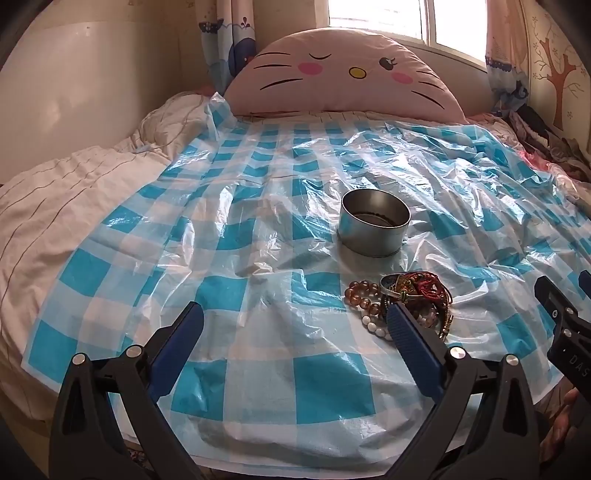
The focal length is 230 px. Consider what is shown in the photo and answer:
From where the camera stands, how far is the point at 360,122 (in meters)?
0.758

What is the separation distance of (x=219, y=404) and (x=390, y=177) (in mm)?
455

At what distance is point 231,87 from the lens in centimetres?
78.1

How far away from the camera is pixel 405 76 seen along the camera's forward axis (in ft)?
2.294

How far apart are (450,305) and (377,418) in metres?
0.155

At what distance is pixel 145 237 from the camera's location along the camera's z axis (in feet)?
0.895

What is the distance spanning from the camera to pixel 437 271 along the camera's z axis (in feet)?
0.816

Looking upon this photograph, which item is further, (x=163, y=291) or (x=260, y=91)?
(x=260, y=91)

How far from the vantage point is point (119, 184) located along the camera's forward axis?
0.317 meters

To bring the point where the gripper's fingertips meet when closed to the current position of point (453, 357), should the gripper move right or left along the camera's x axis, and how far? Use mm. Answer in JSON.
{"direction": "right", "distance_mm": 56}

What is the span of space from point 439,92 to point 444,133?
29.4 centimetres

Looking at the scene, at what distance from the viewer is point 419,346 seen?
0.238ft

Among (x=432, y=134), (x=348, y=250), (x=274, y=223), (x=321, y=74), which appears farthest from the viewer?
(x=321, y=74)

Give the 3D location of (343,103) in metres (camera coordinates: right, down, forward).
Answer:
(0.210, -0.574, 0.818)

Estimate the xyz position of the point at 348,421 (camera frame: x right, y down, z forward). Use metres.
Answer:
(0.039, 0.127, 0.119)

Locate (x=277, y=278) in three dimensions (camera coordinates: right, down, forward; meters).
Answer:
(-0.018, 0.041, 0.243)

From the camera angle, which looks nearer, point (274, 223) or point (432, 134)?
point (274, 223)

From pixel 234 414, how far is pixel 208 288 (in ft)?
0.476

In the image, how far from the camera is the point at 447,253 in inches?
10.91

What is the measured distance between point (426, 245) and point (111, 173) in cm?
55.5

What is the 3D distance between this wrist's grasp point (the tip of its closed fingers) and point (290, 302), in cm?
8.0

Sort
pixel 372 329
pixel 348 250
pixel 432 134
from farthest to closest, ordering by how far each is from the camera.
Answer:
1. pixel 432 134
2. pixel 348 250
3. pixel 372 329

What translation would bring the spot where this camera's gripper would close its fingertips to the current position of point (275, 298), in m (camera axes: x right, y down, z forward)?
(-0.017, 0.020, 0.081)

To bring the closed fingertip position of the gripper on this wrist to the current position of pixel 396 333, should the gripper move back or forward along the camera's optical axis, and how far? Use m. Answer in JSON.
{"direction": "back", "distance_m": 0.034}

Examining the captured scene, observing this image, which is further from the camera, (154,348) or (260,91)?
(260,91)

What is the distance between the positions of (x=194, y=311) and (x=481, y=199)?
1.621 ft

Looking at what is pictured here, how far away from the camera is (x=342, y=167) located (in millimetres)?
480
